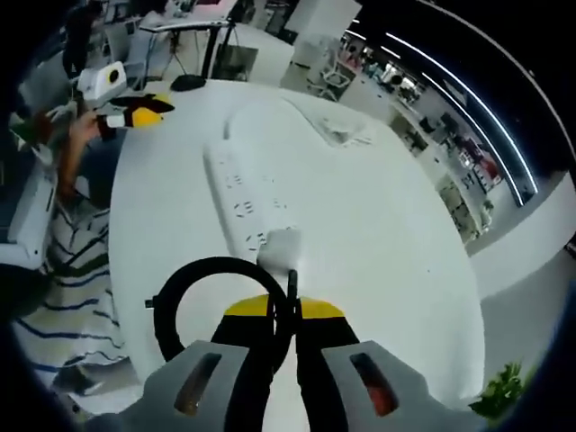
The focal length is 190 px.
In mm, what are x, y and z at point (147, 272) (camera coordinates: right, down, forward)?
(-156, 63, 165)

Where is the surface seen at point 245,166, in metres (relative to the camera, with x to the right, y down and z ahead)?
(-0.059, -0.071, 0.262)

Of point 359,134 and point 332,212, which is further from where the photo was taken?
point 359,134

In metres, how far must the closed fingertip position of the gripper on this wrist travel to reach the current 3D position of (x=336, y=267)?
0.162

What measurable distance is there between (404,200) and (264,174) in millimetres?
453

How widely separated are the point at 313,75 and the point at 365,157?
10.012 ft

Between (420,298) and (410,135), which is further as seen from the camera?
(410,135)

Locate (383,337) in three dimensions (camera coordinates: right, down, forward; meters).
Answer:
(0.163, 0.205, 0.241)

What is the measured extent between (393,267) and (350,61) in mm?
3576

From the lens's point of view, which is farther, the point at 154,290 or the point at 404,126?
the point at 404,126

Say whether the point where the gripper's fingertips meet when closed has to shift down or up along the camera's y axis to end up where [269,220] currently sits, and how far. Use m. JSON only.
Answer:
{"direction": "up", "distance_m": 0.049}

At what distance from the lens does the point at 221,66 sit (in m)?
1.314

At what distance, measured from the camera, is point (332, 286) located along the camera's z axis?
255 mm

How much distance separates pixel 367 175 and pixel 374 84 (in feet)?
9.393

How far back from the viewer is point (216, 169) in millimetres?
253

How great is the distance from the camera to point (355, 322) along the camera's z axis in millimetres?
238

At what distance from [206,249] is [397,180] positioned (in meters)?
0.594

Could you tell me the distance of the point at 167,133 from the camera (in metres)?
0.271

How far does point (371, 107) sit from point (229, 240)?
2.722 metres

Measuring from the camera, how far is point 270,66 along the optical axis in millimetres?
1528

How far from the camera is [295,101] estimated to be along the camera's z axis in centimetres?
53.5

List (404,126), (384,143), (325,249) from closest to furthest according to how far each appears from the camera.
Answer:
(325,249), (384,143), (404,126)

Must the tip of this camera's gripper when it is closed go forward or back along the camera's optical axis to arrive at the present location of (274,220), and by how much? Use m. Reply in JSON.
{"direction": "forward", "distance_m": 0.108}

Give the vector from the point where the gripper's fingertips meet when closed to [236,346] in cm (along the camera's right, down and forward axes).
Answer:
(-3.1, -0.4, -6.8)

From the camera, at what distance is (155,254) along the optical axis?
179mm

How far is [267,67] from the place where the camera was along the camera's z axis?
153.6 centimetres

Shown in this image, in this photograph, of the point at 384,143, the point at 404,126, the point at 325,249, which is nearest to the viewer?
the point at 325,249
